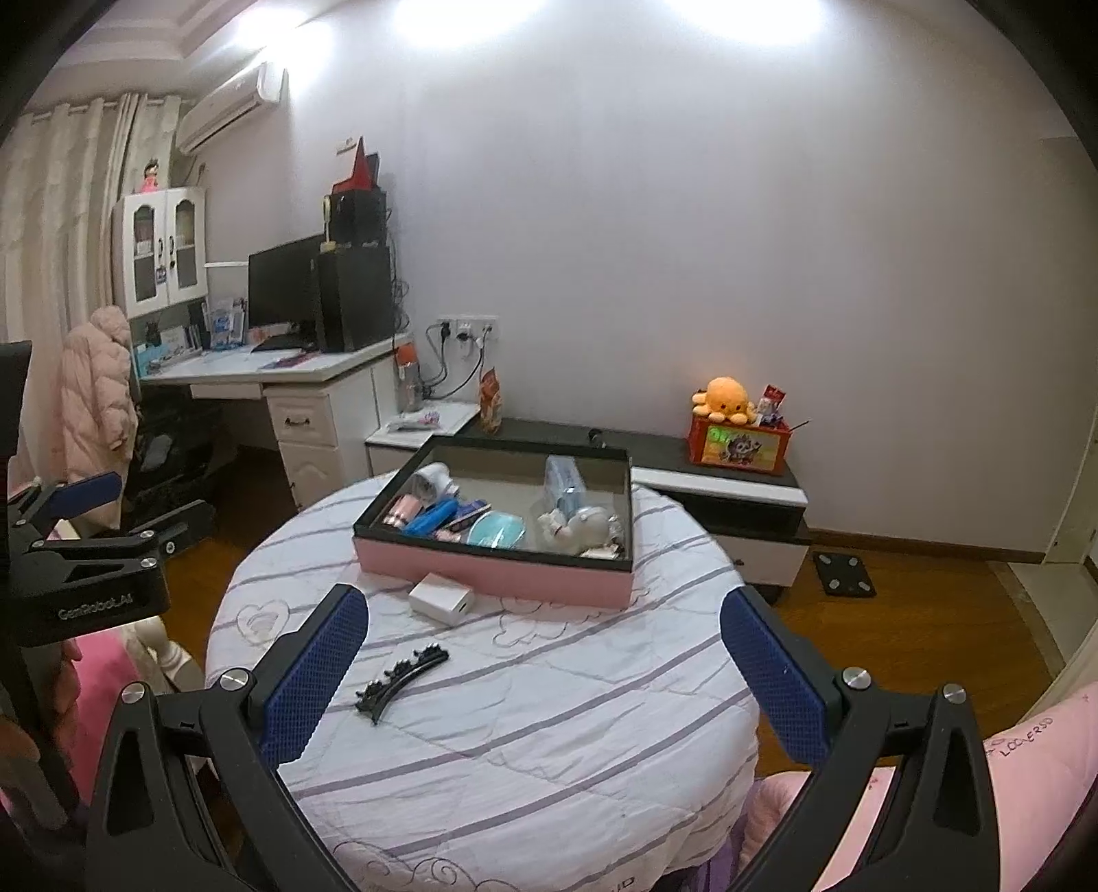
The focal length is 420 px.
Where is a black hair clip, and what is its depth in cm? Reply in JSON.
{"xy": [379, 691], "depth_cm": 28.2}
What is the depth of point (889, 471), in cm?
132.6
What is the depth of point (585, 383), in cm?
151.1
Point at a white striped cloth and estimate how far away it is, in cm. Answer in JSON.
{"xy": [577, 748], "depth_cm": 25.3}
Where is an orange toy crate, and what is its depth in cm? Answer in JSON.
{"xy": [745, 447], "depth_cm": 125.5}
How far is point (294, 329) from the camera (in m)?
1.631
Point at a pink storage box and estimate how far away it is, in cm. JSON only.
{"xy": [501, 472], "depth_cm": 59.7}
